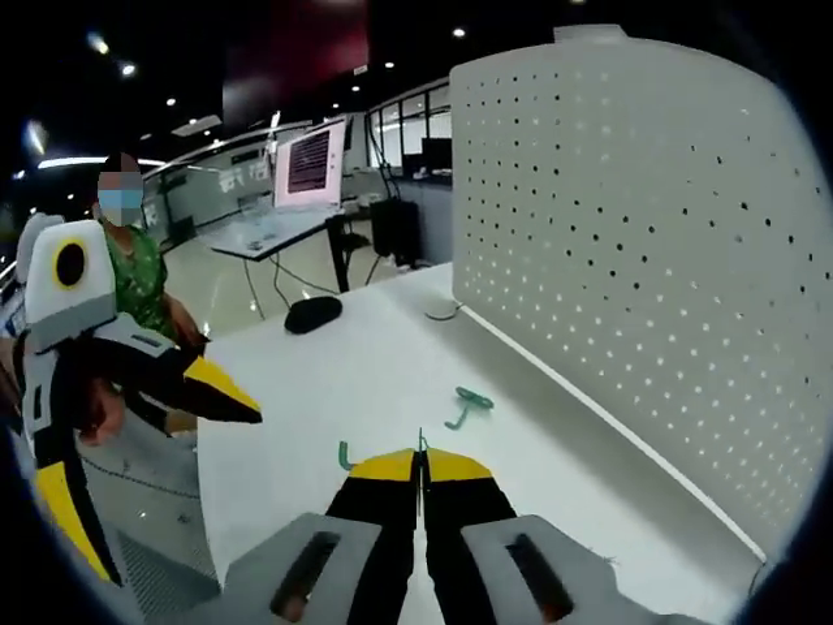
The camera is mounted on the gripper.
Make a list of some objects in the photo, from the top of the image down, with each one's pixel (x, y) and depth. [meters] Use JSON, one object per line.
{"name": "computer monitor", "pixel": [436, 151], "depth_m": 2.368}
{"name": "computer monitor", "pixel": [411, 163], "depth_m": 2.452}
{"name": "computer monitor", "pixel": [309, 167], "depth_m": 0.602}
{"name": "black office chair", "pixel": [395, 222], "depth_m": 2.409}
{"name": "desk", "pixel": [257, 236], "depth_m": 0.551}
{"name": "black computer mouse", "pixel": [305, 315], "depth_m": 0.405}
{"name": "desk", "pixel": [383, 371], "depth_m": 0.333}
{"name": "green hook", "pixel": [471, 399], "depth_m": 0.280}

